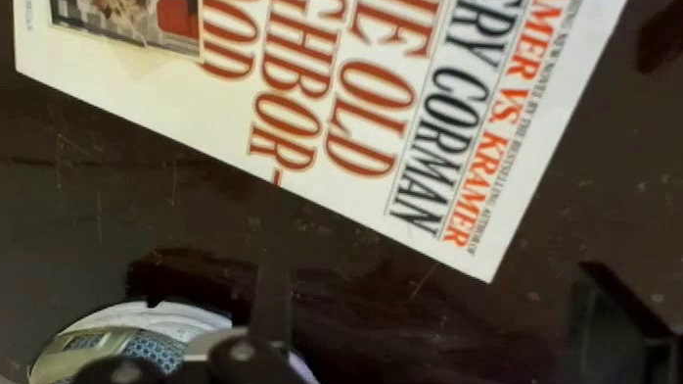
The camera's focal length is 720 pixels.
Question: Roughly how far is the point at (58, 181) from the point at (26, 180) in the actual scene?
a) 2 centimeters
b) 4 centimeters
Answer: a) 2 centimeters

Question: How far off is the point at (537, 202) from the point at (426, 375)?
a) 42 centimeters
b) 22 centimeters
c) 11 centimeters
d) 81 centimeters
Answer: c) 11 centimeters

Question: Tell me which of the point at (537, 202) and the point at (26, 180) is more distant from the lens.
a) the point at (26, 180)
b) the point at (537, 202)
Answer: a) the point at (26, 180)

